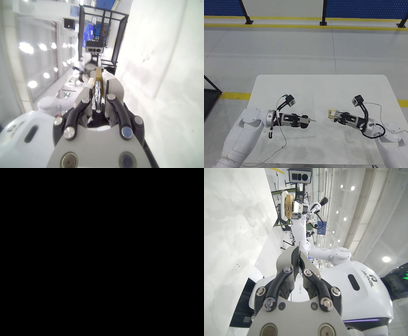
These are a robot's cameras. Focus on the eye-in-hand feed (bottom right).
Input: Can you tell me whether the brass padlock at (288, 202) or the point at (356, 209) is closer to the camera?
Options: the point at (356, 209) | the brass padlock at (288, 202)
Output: the brass padlock at (288, 202)
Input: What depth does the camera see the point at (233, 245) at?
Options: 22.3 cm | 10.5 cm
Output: 22.3 cm
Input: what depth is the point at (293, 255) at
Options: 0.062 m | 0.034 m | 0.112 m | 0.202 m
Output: 0.112 m
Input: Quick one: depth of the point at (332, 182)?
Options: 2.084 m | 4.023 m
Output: 4.023 m
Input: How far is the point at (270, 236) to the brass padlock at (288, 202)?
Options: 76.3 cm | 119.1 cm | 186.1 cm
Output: 186.1 cm
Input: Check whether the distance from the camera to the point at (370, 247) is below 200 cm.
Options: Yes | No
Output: No
